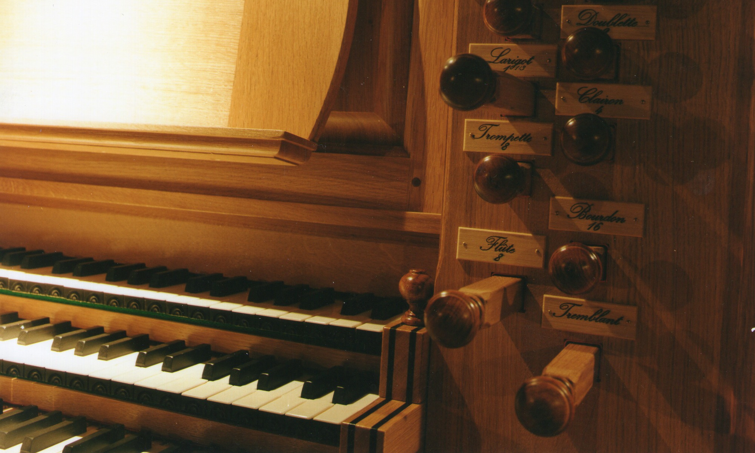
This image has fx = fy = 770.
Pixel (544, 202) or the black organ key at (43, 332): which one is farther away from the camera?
The black organ key at (43, 332).
